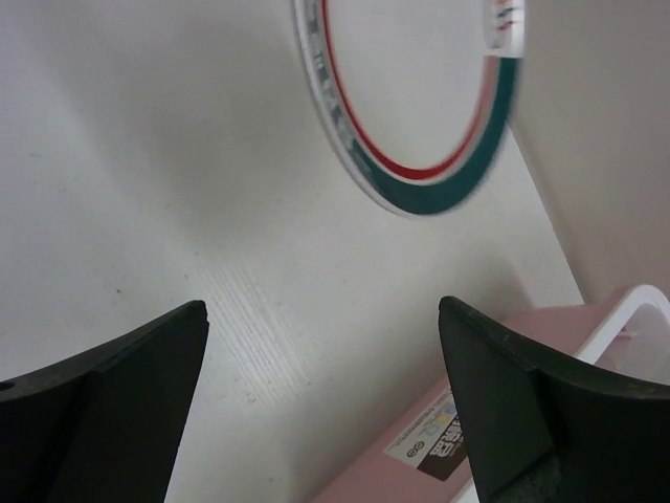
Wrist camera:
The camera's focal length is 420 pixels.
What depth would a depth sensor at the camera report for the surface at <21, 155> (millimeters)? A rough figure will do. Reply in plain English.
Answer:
Approximately 280 millimeters.
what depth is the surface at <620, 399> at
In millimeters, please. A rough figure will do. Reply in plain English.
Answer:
Close to 55 millimeters.
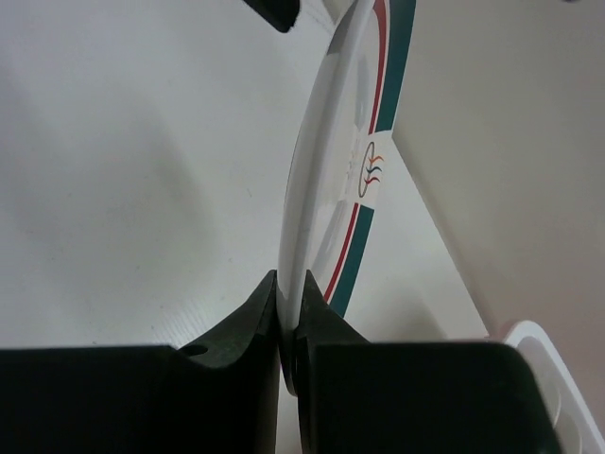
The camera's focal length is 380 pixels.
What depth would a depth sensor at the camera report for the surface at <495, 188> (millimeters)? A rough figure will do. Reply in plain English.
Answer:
Approximately 512 millimeters.
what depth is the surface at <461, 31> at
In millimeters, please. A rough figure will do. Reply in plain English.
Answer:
Close to 457 millimeters.
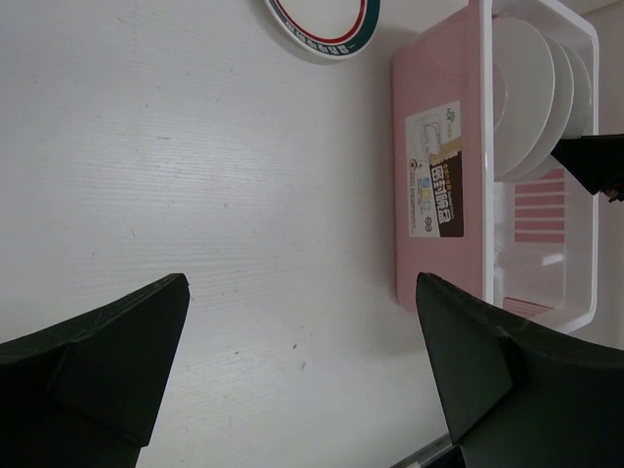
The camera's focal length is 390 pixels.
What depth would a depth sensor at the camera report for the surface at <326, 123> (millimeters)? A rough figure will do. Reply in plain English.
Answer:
Approximately 445 millimeters.
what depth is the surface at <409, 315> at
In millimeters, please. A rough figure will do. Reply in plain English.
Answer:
Close to 538 millimeters.
